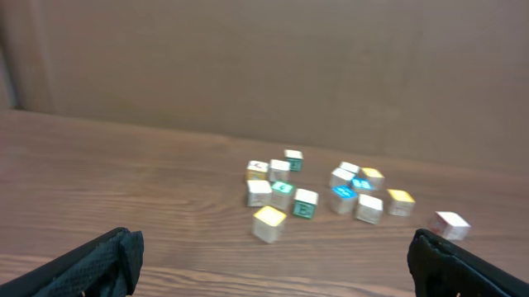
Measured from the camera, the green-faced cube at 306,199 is 396 mm away.
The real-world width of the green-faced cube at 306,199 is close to 31 mm.
